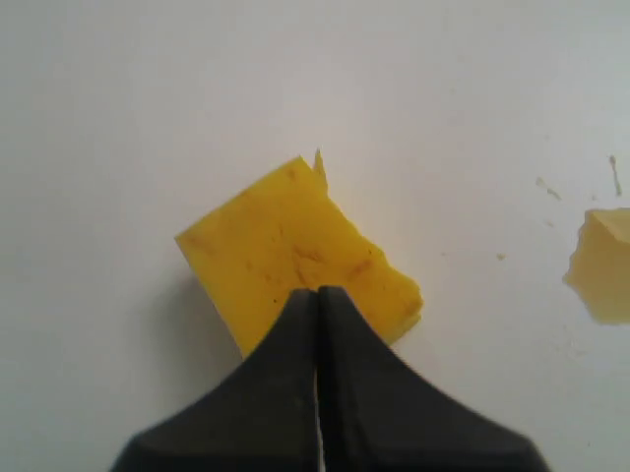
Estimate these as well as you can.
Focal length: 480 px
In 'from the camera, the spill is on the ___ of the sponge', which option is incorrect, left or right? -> left
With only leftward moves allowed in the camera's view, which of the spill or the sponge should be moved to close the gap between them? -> the spill
